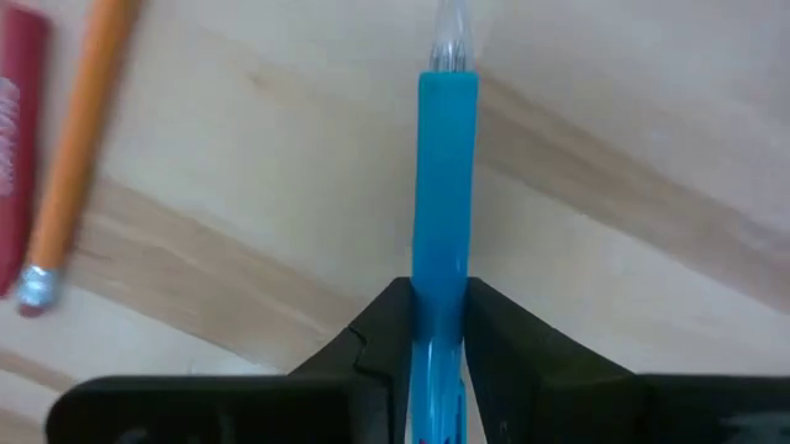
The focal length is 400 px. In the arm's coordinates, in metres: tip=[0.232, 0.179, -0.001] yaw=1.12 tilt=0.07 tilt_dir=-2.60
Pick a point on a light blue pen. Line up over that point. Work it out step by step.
Light blue pen: at (443, 210)
Going straight down, the gripper lands at: (435, 292)
Gap right in the image ~ 0.002 m
Gap up in the image ~ 0.026 m
Image right, in the arm's axes = (cos(yaw), sin(yaw)) = (cos(1.12), sin(1.12)) = (0.436, 0.900)
Image up, in the arm's axes = (-sin(yaw), cos(yaw)) = (-0.900, 0.436)
Move = gap right * image right + gap up * image up = 0.002 * (0.436, 0.900) + 0.026 * (-0.900, 0.436) = (-0.023, 0.013) m
Goal = tip + move = (0.232, 0.179) + (-0.023, 0.013) = (0.209, 0.192) m
Length of the move = sqrt((-0.023)**2 + 0.013**2) = 0.026 m
Lined up before the move (within 0.02 m)? 0.026 >= 0.02, so no
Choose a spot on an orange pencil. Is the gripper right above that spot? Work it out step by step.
Orange pencil: at (74, 162)
Going straight down, the gripper lands at: (435, 292)
Gap right in the image ~ -0.103 m
Gap up in the image ~ 0.034 m
Image right, in the arm's axes = (cos(yaw), sin(yaw)) = (cos(1.12), sin(1.12)) = (0.436, 0.900)
Image up, in the arm's axes = (-sin(yaw), cos(yaw)) = (-0.900, 0.436)
Move = gap right * image right + gap up * image up = -0.103 * (0.436, 0.900) + 0.034 * (-0.900, 0.436) = (-0.076, -0.078) m
Goal = tip + move = (0.232, 0.179) + (-0.076, -0.078) = (0.156, 0.101) m
Length of the move = sqrt((-0.076)**2 + (-0.078)**2) = 0.109 m
Lined up (within 0.02 m)? 0.109 >= 0.02, so no
